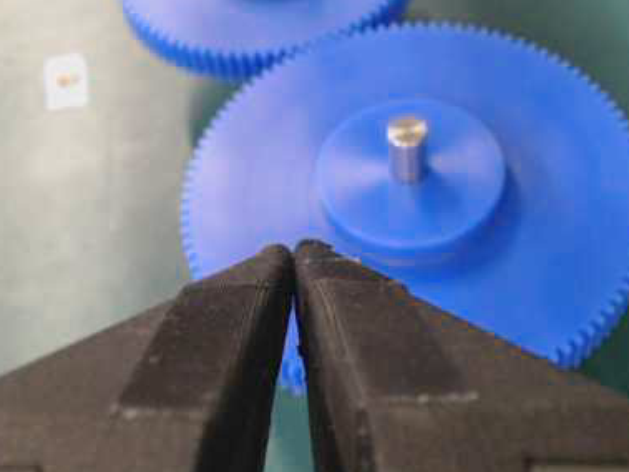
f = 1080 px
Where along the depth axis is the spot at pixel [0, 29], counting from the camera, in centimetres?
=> It's 48.5 centimetres away.
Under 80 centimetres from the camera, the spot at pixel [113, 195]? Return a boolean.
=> True
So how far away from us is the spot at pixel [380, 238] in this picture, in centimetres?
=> The spot at pixel [380, 238] sits about 32.1 centimetres away.
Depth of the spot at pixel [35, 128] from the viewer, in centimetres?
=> Somewhere near 44.7 centimetres.
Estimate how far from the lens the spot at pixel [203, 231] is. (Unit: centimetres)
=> Somewhere near 34.0 centimetres.
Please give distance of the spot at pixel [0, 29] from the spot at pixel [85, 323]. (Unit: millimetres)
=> 167 millimetres or so.
